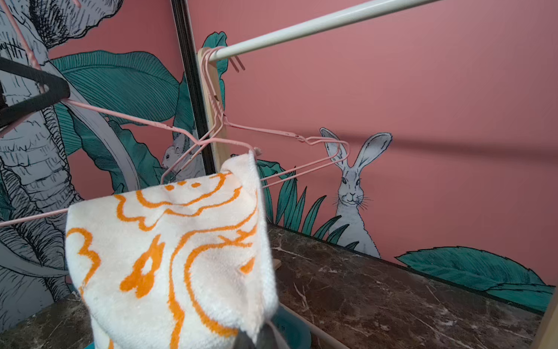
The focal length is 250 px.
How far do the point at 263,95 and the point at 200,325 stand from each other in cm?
69.8

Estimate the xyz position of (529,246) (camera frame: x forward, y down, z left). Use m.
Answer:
(0.499, 0.123, -0.447)

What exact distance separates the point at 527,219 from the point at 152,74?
932 mm

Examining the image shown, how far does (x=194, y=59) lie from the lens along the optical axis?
0.831 metres

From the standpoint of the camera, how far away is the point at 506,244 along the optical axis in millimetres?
518

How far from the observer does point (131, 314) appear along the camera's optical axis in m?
0.099

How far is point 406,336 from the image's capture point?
1.460 ft

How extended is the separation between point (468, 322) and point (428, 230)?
0.175 metres

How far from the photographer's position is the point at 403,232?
2.035 ft

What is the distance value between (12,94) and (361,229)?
0.864 meters

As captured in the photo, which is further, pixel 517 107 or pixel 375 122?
pixel 375 122

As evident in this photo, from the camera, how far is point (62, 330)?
0.468 m

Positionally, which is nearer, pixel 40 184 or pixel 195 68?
pixel 40 184

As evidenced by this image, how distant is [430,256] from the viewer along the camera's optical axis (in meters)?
0.601

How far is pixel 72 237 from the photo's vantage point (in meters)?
0.125

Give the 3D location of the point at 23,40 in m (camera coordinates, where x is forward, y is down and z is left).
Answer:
(0.464, -0.251, 0.511)

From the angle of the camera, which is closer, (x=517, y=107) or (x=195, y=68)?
(x=517, y=107)

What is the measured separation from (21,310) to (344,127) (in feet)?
2.937

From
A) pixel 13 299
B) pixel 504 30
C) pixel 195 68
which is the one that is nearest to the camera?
pixel 504 30

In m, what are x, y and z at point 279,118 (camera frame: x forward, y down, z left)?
(0.726, -0.145, 0.002)

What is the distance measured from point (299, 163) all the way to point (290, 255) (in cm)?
24.1

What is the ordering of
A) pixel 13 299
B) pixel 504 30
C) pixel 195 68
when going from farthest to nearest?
1. pixel 195 68
2. pixel 13 299
3. pixel 504 30

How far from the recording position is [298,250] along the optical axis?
0.680 m
